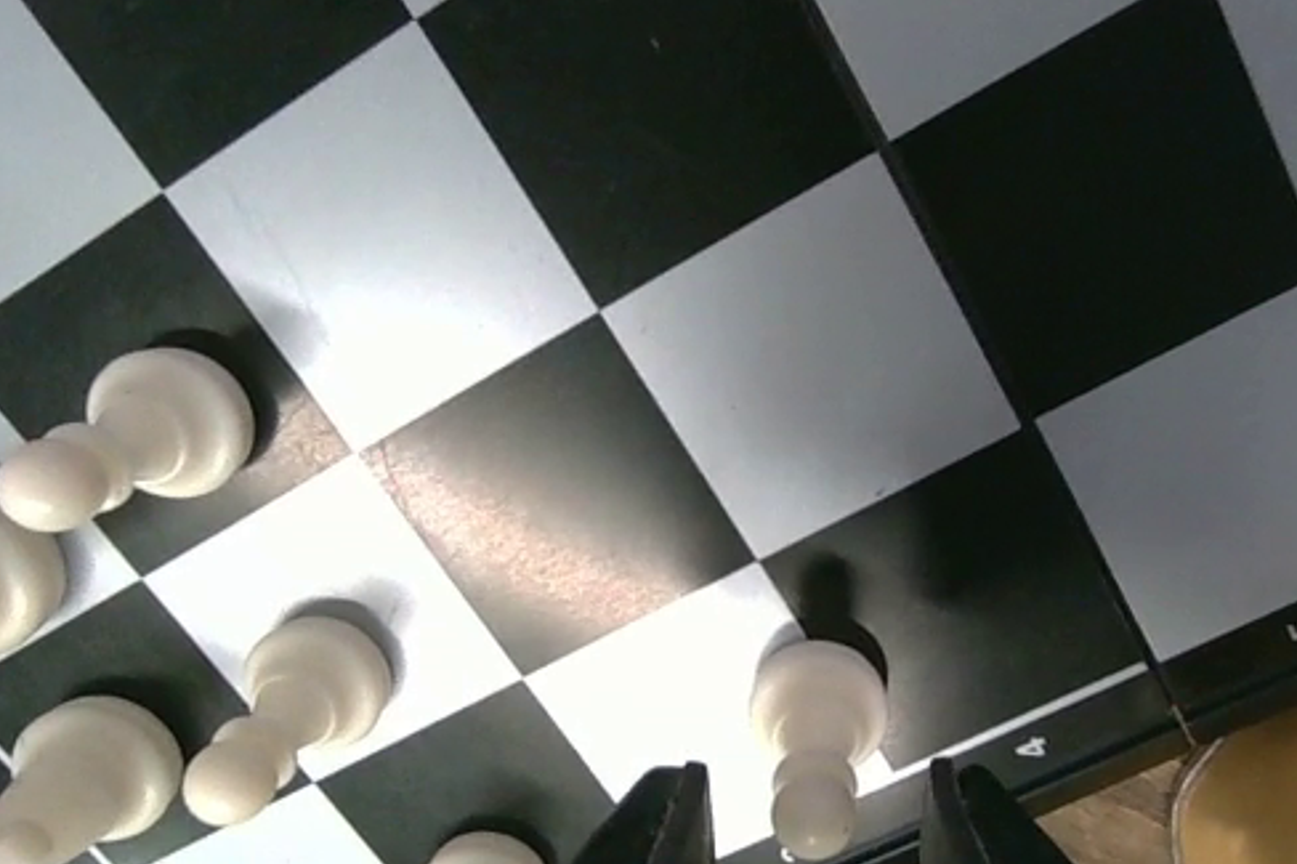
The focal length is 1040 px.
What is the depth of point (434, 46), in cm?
9.6
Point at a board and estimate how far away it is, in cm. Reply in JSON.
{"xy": [1048, 259], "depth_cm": 10.1}
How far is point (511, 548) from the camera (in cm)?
11.4
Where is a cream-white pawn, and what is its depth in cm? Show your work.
Position in the image: (168, 432)
Endpoints: (2, 467), (249, 403)
Apparent size = √((249 - 2)² + (467 - 403)²) = 255 px
True size ≈ 2.3 cm
Depth = focal length · true size / apparent size = 1040 · 2.3 / 255 = 9.4 cm
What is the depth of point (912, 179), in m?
0.099
